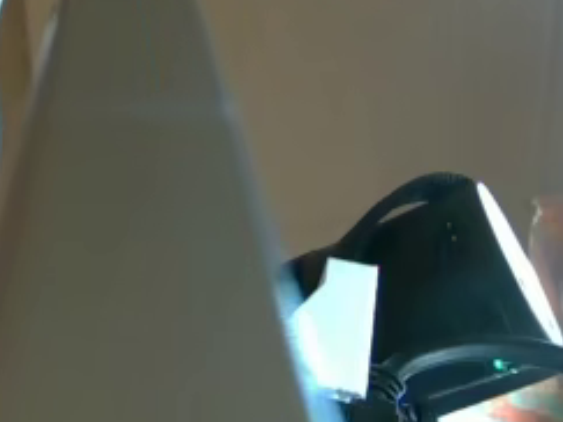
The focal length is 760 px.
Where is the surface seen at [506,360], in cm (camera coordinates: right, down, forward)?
(6.1, 4.2, 22.7)

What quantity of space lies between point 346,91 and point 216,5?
0.626 feet

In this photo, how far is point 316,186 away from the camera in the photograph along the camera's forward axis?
0.984 metres

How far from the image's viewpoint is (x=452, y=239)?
23.0 cm

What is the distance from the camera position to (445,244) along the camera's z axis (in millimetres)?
231

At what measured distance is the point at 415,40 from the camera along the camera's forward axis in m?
0.952

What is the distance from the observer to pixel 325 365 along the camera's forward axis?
5.25 inches

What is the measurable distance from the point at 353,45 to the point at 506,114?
21.8cm

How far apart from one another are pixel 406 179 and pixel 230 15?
1.013 feet

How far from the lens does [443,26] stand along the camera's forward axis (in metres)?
0.955

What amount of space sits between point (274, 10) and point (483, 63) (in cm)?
26.7

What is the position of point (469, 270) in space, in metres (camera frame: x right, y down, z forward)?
(0.051, 0.017, 0.226)

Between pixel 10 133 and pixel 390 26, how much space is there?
1.540ft

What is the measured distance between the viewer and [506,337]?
221 millimetres

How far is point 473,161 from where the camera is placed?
40.06 inches

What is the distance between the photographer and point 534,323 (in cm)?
22.0

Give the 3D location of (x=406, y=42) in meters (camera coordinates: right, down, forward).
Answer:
(0.144, -0.202, 0.950)

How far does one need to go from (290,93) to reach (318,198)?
0.141 metres
